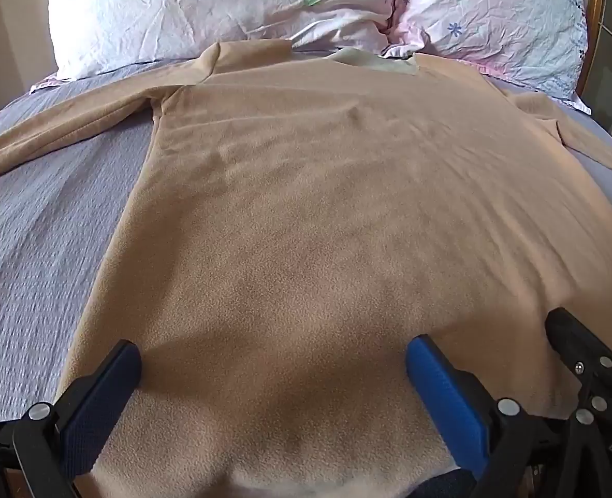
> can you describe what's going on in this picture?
a tan long-sleeved top is spread out on a bed with a greyish-purple sheet, and pale patterned pillows sit at the far end. black gripper parts with blue pads reach in from the bottom of the view.
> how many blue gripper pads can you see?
two of them
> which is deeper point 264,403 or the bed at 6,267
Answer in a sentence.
Given point 264,403 and the bed at 6,267, the farther one from the lens is the bed at 6,267.
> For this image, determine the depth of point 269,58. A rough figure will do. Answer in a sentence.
The range from the camera to point 269,58 is 0.33 metres.
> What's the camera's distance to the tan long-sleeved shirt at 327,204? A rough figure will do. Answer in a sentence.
The estimated depth of the tan long-sleeved shirt at 327,204 from the camera is 0.16 metres.
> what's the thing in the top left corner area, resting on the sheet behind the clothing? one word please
pillow
